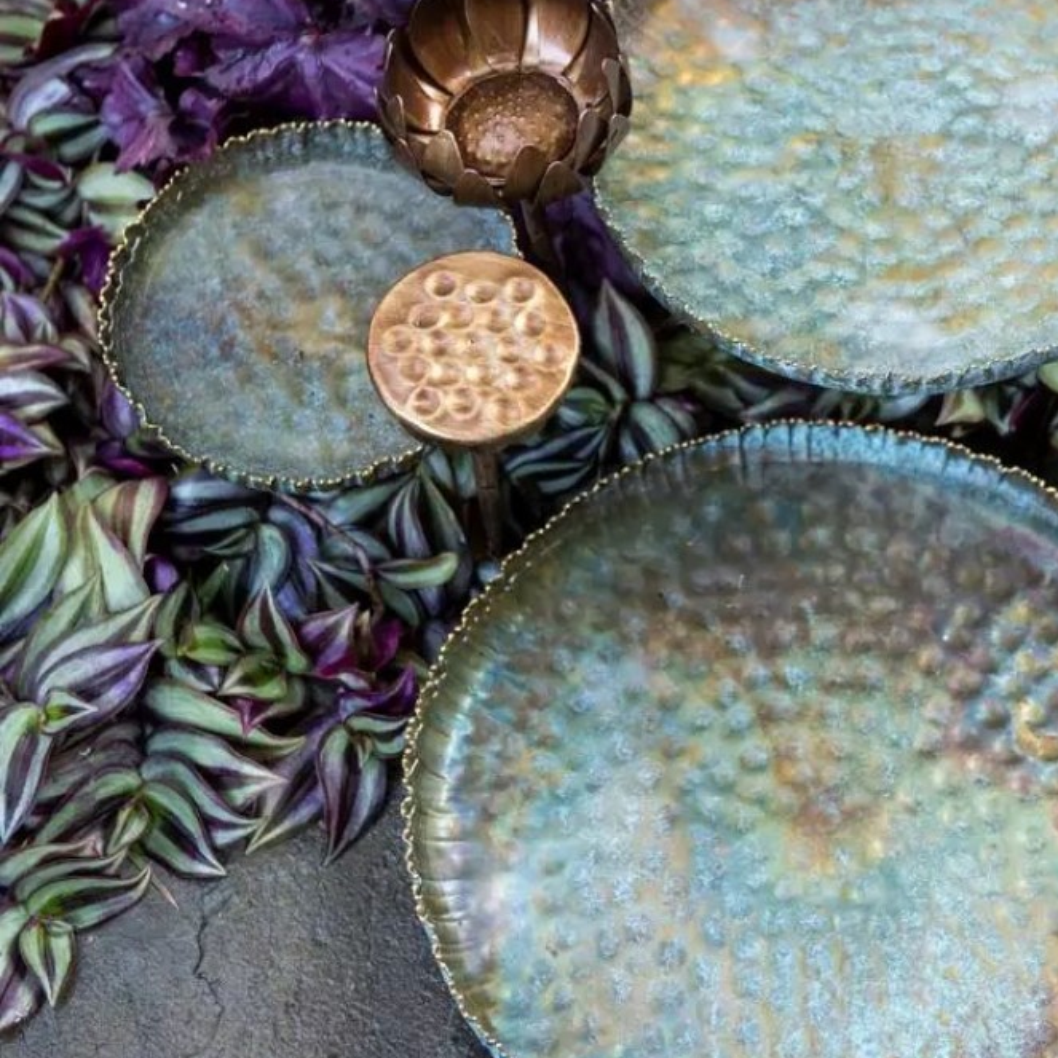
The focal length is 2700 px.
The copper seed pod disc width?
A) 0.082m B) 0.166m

A

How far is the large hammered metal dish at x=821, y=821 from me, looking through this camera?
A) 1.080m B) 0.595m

A

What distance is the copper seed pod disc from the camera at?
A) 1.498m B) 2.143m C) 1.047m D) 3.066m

C

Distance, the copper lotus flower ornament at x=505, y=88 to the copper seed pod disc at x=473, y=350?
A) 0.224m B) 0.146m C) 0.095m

B

